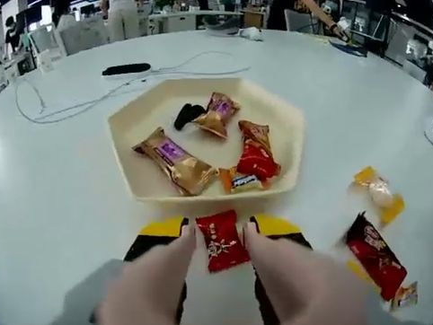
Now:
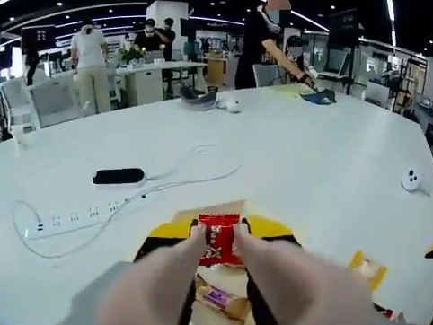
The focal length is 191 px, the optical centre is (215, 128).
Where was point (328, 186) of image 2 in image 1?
[340, 100]
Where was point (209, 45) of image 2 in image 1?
[248, 0]
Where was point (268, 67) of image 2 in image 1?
[300, 15]
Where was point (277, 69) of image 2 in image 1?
[309, 18]
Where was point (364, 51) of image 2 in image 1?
[405, 30]
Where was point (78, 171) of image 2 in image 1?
[92, 73]
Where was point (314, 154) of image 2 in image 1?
[331, 77]
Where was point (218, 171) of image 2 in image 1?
[224, 70]
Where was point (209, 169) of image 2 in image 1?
[216, 67]
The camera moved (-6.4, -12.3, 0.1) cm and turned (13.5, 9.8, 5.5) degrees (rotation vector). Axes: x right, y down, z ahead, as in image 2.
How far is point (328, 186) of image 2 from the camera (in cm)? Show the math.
In image 1: (340, 100)
Lens distortion: too large to triangulate
Depth ≈ 35.0 cm
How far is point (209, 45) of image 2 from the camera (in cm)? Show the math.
In image 1: (248, 0)
Lens distortion: too large to triangulate
Depth ≈ 557.4 cm
